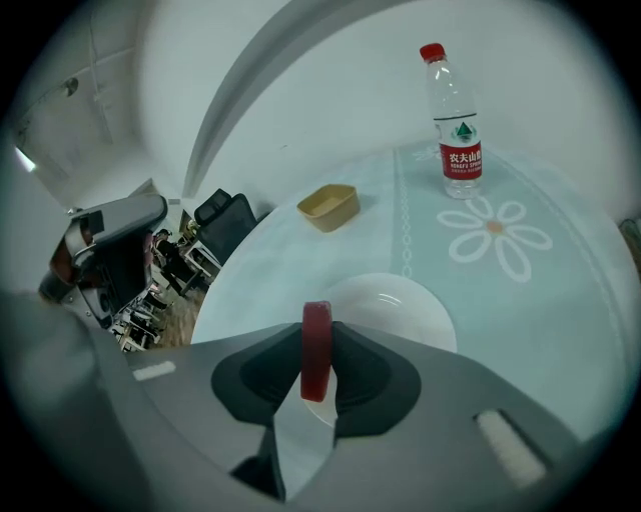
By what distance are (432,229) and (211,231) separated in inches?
54.29

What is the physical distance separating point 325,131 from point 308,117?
4.44 inches

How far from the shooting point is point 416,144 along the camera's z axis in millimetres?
480

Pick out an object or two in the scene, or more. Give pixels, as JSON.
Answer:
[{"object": "plate", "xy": [402, 311]}]

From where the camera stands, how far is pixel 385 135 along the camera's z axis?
55.0 centimetres

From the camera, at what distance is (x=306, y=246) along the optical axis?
0.32 meters

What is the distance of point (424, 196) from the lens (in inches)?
9.55

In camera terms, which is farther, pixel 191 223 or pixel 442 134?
pixel 191 223

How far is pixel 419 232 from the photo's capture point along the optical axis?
0.650ft

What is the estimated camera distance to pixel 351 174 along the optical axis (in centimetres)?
52.2

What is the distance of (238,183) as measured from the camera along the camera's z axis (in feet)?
4.13

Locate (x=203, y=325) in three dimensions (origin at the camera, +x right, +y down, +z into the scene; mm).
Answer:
(-313, 193, 322)

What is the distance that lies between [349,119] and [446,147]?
24.37 inches

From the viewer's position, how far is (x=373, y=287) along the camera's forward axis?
171 millimetres

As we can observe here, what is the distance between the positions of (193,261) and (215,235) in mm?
2275

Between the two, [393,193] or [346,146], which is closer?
[393,193]

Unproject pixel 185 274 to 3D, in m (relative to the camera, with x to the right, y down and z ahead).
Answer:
(-2.889, 0.450, 2.580)

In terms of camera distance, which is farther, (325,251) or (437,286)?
(325,251)
